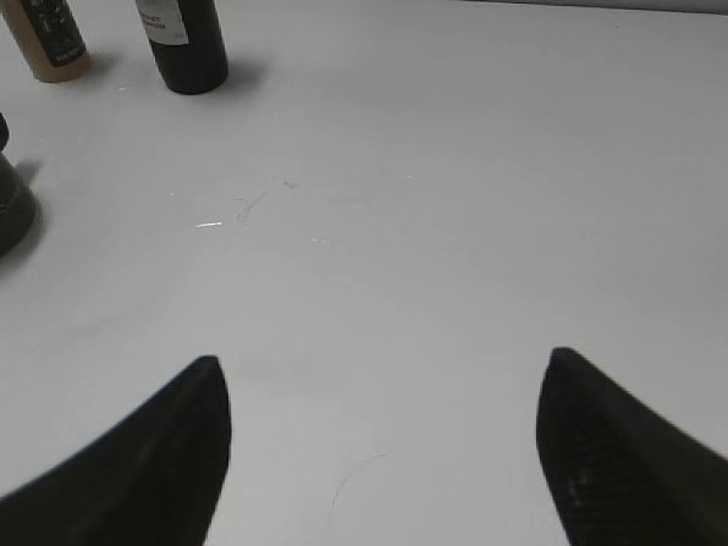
How far to the side of the end effector does the black mug located at (17,204) lie? Give it in inches.
Answer:
left 9.6
Approach-axis distance from fingertips to the black mug located at (17,204), please. Give it in inches. Digits only.
Answer:
11.7
